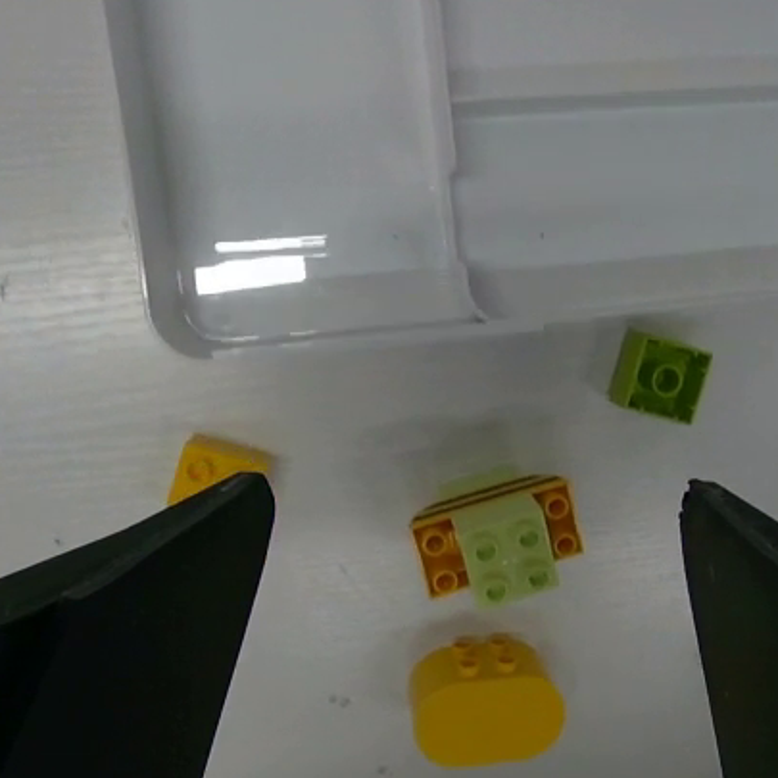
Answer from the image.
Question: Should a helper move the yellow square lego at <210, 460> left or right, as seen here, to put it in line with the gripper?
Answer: right

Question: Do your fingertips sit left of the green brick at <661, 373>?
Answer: Yes

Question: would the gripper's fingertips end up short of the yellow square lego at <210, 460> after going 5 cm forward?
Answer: Yes

